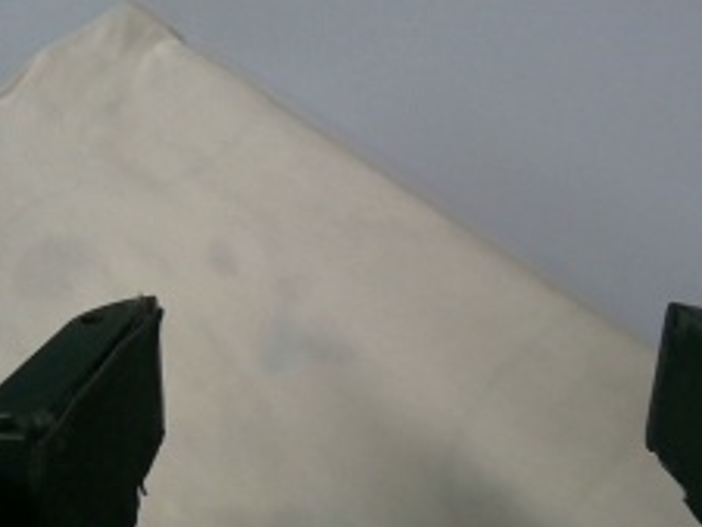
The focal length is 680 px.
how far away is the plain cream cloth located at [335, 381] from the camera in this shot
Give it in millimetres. 168 millimetres
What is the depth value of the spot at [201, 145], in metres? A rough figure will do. 0.22 metres
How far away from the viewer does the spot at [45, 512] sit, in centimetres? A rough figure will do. 6 centimetres
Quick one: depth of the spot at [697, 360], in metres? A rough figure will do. 0.09 metres
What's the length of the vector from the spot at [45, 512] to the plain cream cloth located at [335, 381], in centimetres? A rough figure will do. 11 centimetres
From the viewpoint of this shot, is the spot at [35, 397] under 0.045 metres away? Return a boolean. false
